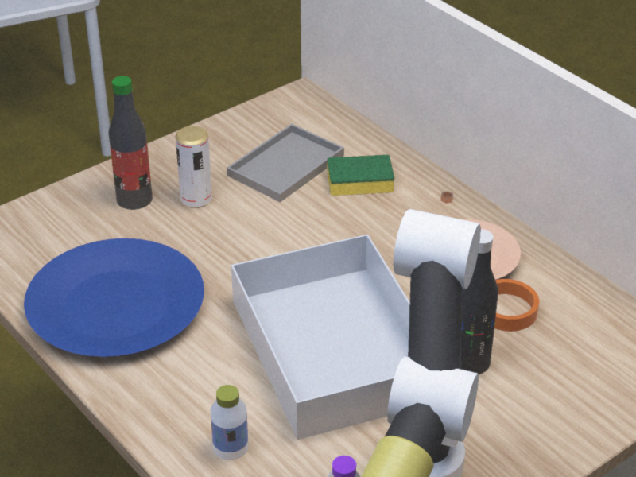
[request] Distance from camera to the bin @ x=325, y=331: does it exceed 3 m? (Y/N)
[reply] N
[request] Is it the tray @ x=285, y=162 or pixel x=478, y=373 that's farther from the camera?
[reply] The tray @ x=285, y=162.
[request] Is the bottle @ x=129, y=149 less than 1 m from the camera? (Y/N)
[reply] N
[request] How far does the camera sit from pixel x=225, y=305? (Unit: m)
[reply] Estimated at 2.02 m.
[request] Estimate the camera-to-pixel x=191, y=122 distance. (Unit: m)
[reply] 3.60 m from the camera.
